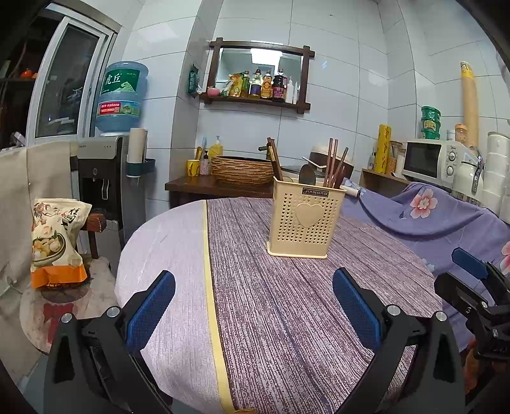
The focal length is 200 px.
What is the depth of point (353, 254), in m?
0.43
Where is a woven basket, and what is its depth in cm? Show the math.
Location: (236, 170)
Edge pixels: (241, 184), (242, 157)
Size in pixels = sqrt((242 - 241)**2 + (184 - 157)**2) = 27 px
True size ~ 13.9 cm
Distance = focal length * true size / size in pixels = 200 * 13.9 / 27 = 103.0 cm
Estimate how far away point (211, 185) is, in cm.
98.2
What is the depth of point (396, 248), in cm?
46.9
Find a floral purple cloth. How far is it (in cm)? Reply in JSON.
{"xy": [418, 206], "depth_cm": 68.7}
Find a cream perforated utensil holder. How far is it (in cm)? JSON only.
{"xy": [305, 211], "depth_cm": 36.6}
